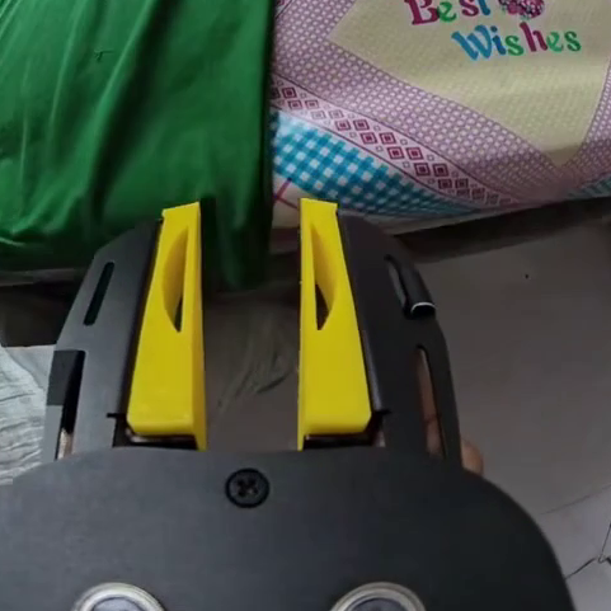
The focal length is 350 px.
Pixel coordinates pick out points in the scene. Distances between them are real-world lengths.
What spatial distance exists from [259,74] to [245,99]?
21mm

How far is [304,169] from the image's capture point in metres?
0.216

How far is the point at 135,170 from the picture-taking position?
0.229 metres

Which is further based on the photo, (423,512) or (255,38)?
(255,38)

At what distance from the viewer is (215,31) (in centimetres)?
20.7

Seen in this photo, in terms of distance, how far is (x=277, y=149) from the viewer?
0.707 ft

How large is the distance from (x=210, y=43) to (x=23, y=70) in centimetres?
22.6

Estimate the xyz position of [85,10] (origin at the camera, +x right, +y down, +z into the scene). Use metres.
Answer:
(-0.210, -0.273, 0.217)

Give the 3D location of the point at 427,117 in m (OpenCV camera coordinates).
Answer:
(0.083, -0.117, 0.203)

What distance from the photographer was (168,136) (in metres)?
0.223

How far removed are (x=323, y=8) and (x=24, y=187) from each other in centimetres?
30.2

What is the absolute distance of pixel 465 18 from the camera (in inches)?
7.42

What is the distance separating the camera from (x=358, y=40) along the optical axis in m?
0.203

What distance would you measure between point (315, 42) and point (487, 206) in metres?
0.172

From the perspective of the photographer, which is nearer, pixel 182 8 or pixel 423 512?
pixel 423 512

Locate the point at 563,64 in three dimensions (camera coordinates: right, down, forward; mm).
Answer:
(204, -163, 189)

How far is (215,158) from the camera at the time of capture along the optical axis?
21.9 centimetres

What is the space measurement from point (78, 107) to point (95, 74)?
0.034 m

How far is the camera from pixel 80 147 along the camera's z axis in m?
0.237

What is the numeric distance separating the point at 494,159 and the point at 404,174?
6.3cm
